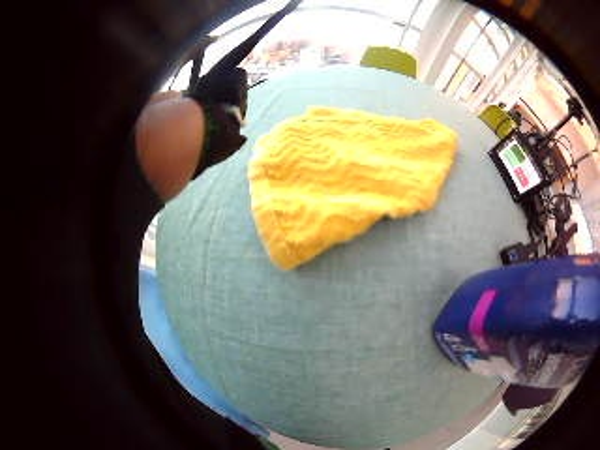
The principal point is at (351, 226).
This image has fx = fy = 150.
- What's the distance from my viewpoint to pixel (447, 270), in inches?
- ~5.0 inches
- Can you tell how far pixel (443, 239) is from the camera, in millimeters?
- ~137 millimeters
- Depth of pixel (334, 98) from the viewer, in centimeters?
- ~20.2 centimeters
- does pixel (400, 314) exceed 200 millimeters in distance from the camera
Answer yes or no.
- no
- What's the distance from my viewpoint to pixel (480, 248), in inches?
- ~5.5 inches
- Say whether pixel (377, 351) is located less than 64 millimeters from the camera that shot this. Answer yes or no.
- no
